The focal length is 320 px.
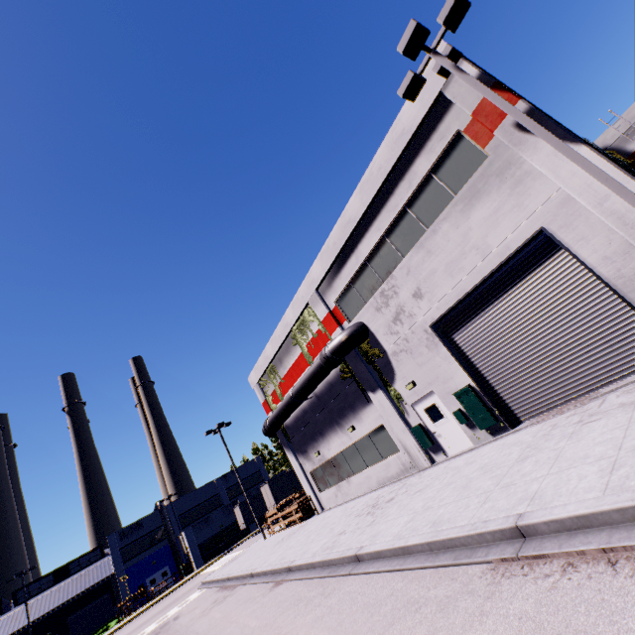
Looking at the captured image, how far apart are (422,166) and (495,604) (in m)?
12.0

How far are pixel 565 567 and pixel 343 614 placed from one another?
14.7 feet

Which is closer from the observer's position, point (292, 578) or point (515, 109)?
point (515, 109)

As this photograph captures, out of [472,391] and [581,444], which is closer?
[581,444]

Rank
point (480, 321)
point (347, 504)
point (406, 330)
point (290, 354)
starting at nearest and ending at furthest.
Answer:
point (480, 321) → point (406, 330) → point (347, 504) → point (290, 354)

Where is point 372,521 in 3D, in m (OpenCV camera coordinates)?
(1.82, 6.73, 10.48)

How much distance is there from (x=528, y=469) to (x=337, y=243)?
1148 cm

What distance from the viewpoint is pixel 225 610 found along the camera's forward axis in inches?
495

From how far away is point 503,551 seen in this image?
194 inches

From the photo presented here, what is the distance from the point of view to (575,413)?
8250mm

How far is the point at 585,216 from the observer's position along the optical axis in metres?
8.49

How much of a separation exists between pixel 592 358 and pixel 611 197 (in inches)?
174

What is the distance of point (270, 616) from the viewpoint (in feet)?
28.9

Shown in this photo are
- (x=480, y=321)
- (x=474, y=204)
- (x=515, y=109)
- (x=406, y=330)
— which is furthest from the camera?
(x=406, y=330)

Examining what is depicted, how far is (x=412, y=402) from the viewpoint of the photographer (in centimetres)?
1404

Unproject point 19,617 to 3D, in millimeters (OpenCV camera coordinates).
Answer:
(-38149, 38403, 40625)

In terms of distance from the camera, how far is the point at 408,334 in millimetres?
13516

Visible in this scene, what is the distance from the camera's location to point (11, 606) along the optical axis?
46312 millimetres

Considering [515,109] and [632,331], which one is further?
[632,331]

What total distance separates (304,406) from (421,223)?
13605mm

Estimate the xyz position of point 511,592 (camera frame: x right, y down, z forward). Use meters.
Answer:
(2.51, 3.57, 4.11)

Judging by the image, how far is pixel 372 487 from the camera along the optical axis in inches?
675

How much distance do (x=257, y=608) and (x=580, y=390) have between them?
40.1 ft
